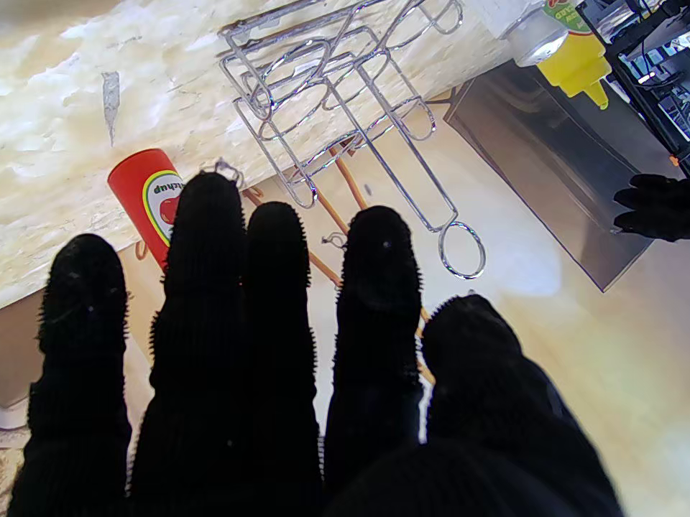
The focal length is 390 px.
Which of the spot at pixel (6, 258) or the spot at pixel (638, 131) is the shorter distance from the camera?
the spot at pixel (6, 258)
Depth estimate for the spot at pixel (678, 92), please.
1229 millimetres
What's the camera's distance to the spot at pixel (162, 38)?
172 millimetres
Depth estimate for the spot at pixel (215, 240), please.
84 millimetres
Which is more close to camera, the spot at pixel (591, 329) or the spot at pixel (599, 138)?
the spot at pixel (591, 329)
I need the actual distance from the spot at pixel (678, 92) to the spot at pixel (215, 240), not the on-screen one.
1552 millimetres
